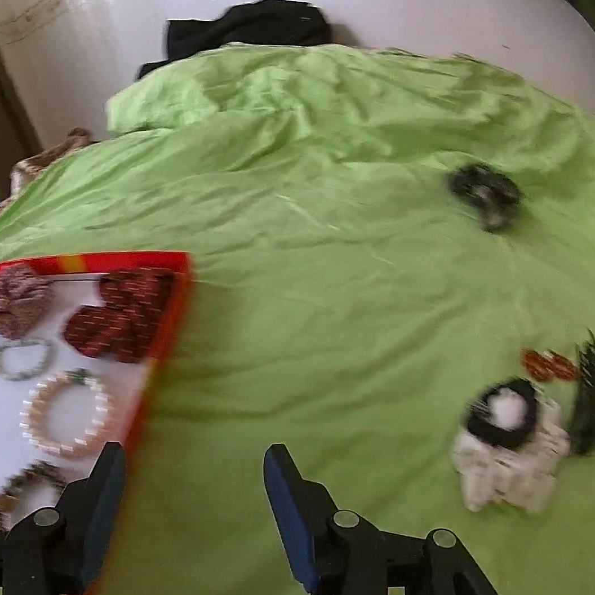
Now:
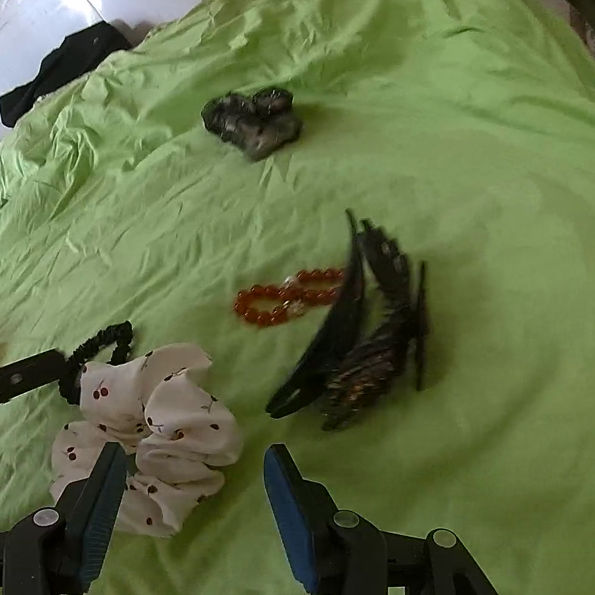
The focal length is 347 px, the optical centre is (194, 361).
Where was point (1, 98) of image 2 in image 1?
[173, 22]
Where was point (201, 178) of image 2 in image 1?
[445, 221]
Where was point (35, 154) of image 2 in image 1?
[217, 94]
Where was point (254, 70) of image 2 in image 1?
[478, 143]
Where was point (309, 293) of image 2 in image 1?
[557, 369]
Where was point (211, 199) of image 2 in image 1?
[469, 250]
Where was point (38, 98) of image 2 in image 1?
[231, 42]
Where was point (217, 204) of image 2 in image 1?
[477, 259]
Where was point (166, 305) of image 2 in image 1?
[475, 335]
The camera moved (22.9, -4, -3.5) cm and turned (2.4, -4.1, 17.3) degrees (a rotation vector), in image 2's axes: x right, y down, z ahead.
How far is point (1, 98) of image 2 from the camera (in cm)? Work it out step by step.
Match in image 1: (173, 22)
Lens distortion: too large to triangulate
Estimated depth: about 53.6 cm
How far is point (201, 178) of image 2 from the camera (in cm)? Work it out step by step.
Match in image 1: (445, 221)
Lens distortion: too large to triangulate
Estimated depth: about 30.4 cm
